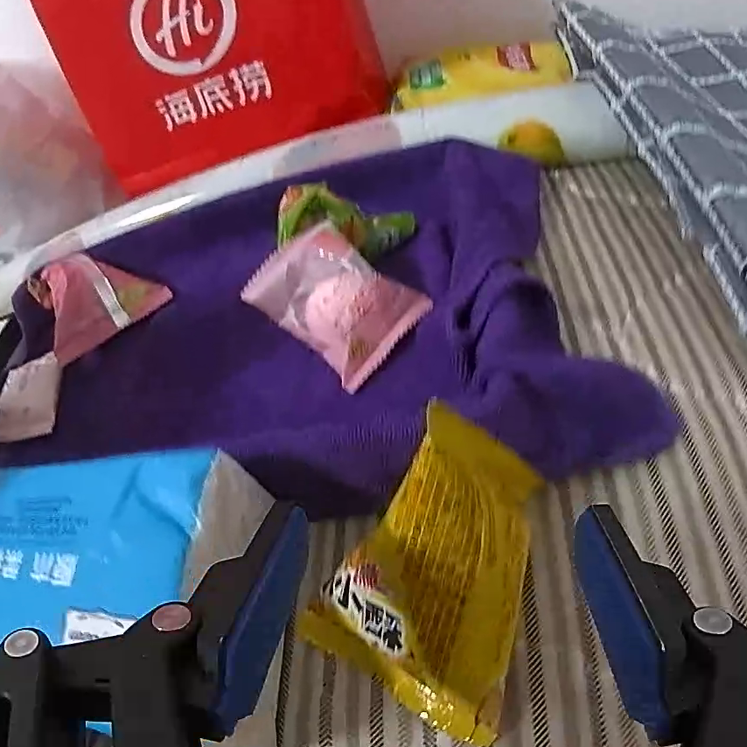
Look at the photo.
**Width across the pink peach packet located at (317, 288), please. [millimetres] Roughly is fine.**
44 mm

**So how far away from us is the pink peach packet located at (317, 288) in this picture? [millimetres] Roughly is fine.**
223 mm

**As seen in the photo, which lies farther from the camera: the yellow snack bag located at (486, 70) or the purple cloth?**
the yellow snack bag

